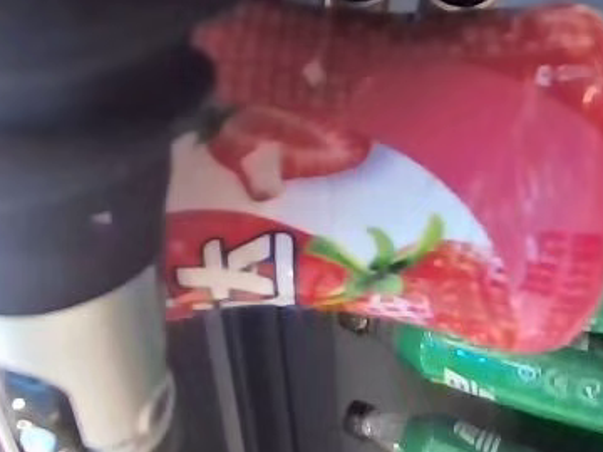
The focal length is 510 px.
Looking at this photo, what's the depth of the spot at (342, 230) in m? Tell me briefly. 0.082 meters, roughly.
Along the viewing direction, how far away is the spot at (583, 285) in m? Tell me briefly. Maybe 0.082 meters.
Please verify whether the lens is less than 0.03 meters from the spot at (99, 72). Answer yes or no. No.
Who's farther from the camera here, the spot at (9, 251) or the spot at (283, 62)? Answer in a sentence. That would be the spot at (283, 62).
Distance of the spot at (590, 136) from the lens in m? Answer in a sentence. The depth is 0.076 meters.
